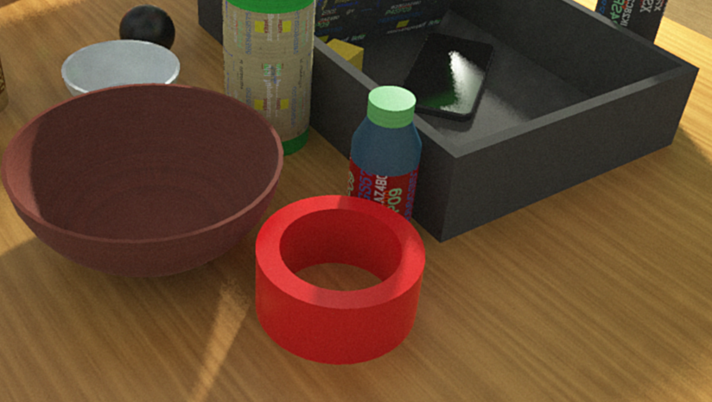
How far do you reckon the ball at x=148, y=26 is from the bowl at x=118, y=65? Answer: 4.4 cm.
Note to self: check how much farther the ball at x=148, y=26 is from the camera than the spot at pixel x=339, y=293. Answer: 25.3 cm.
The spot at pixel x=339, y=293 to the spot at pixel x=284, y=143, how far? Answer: 20.8 cm.
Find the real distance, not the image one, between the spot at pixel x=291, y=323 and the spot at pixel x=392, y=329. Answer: 6.1 cm.
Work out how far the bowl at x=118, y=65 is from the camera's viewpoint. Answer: 73.3 cm.
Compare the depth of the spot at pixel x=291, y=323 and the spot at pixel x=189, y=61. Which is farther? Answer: The spot at pixel x=189, y=61.
